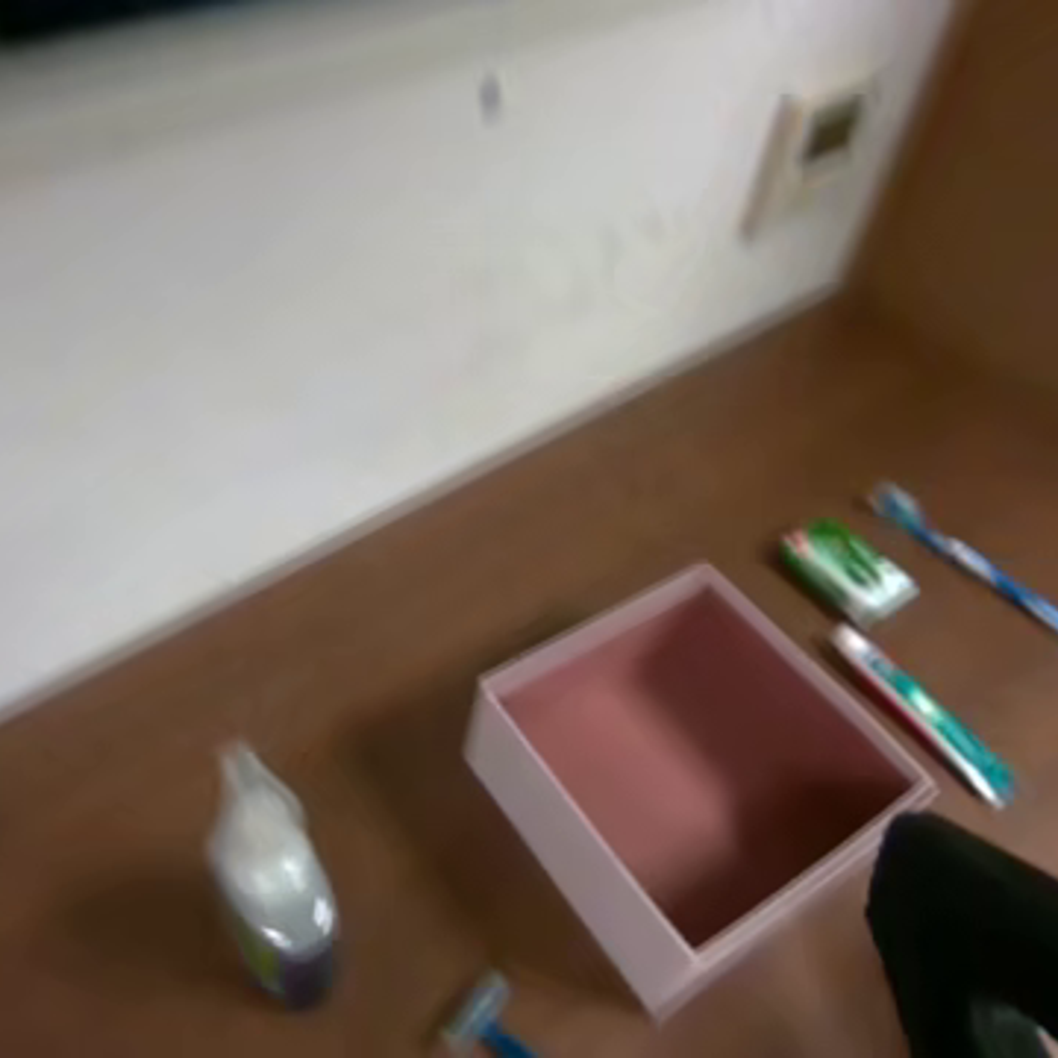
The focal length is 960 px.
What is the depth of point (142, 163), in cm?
46.5
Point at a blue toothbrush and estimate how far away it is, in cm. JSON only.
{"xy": [891, 501], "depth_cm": 82.0}
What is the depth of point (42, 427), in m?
0.530
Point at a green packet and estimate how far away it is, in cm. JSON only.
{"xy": [859, 583], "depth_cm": 73.6}
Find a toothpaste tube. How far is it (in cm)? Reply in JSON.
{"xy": [906, 700], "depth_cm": 67.8}
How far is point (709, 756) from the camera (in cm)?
65.6
